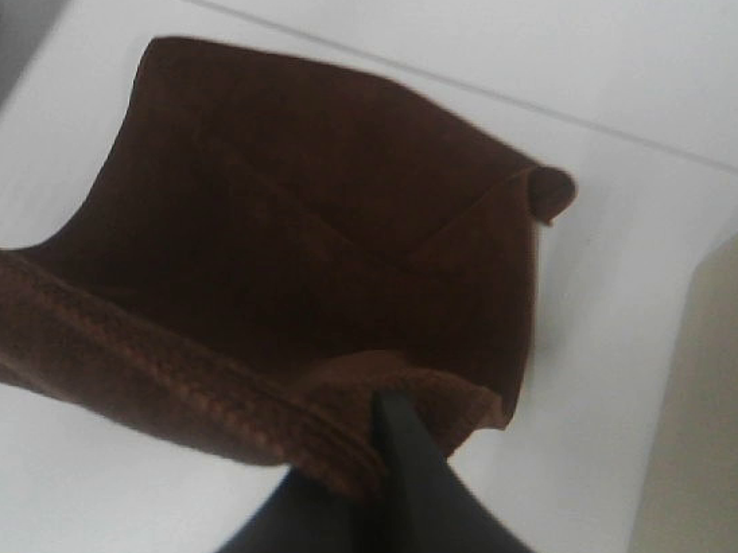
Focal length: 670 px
In terms of depth, which comes first from the camera: the towel near [310, 238] or pixel [454, 49]? Format: JSON
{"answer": "towel near [310, 238]"}
In terms of depth, which comes first from the camera: pixel [299, 233] or pixel [174, 12]? Format: JSON
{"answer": "pixel [299, 233]"}
In terms of depth, which comes first from the camera: pixel [679, 323] or pixel [536, 4]? Format: JSON
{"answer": "pixel [679, 323]"}
Tell me how far it is between the towel near [310, 238] and pixel [536, 4]. Give it in cm. Format: JSON
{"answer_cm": 27.3}
Depth reading at pixel [632, 86]? Give it in cm. Format: JSON
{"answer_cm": 51.4}
how far is it pixel [679, 323] to pixel [454, 49]
Give it in cm. Format: JSON
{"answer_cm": 26.1}
Between pixel [632, 86] and pixel [174, 12], how far is it? Give it in cm. Format: JSON
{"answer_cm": 36.2}
Checking: how far is pixel [640, 222] from my camera right now? Give it in cm. Format: JSON
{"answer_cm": 48.4}
